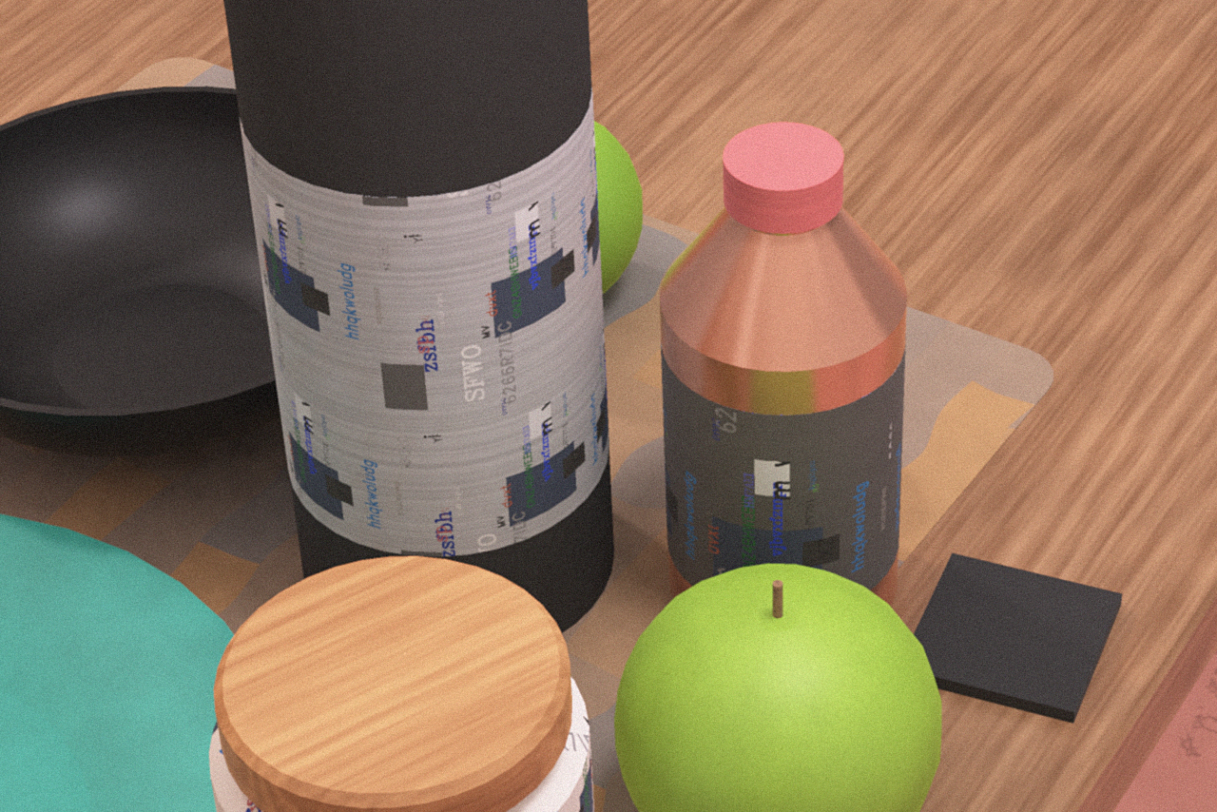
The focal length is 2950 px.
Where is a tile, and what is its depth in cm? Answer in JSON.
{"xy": [1015, 636], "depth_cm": 79.4}
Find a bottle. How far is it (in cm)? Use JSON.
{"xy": [783, 376], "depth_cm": 73.6}
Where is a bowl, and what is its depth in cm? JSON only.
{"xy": [131, 277], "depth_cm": 93.5}
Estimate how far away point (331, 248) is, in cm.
71.6
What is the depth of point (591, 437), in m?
0.782
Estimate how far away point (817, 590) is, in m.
0.710
